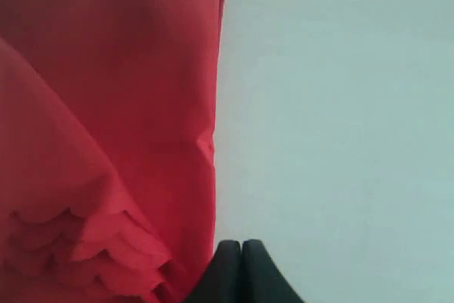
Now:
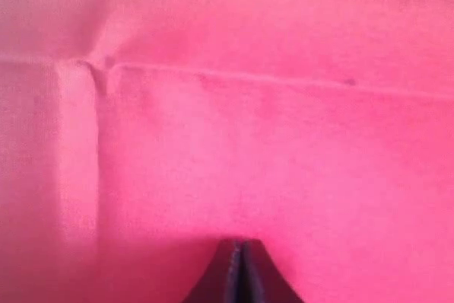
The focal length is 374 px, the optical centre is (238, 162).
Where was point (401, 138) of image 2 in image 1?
[387, 111]
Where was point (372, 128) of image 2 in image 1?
[375, 106]
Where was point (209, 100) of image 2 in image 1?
[310, 87]
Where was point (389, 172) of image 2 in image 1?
[381, 124]
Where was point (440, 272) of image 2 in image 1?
[401, 166]
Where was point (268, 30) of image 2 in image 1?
[337, 64]
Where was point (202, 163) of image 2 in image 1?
[305, 110]
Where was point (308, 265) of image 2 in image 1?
[345, 157]
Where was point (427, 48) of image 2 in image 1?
[398, 79]
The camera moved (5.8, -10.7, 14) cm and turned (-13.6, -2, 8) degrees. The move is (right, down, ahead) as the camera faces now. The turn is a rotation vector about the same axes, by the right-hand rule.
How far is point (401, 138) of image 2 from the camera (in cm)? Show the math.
Match in image 1: (387, 111)
Lens distortion: small
With the camera's turn undone = (387, 111) rotated by (13.6, 2, -8) degrees = (398, -9)
Parallax in y = -9 - 138 = -147 px
Pixels from centre = -9 - 162 = -171 px
Depth = (focal length × move down - pixels from centre × move ahead) / parallax = (374 × (-10.7) - (-171) × 14) / (-147) = (-4001.8 - (-2394)) / (-147) = -1607.8 / (-147) = 10.9 cm
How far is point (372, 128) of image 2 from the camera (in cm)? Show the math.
Match in image 1: (375, 106)
Lens distortion: small
With the camera's turn undone = (375, 106) rotated by (13.6, 2, -8) degrees = (384, -13)
Parallax in y = -13 - 128 = -141 px
Pixels from centre = -13 - 162 = -175 px
Depth = (focal length × move down - pixels from centre × move ahead) / parallax = (374 × (-10.7) - (-175) × 14) / (-141) = (-4001.8 - (-2450)) / (-141) = -1551.8 / (-141) = 11.0 cm
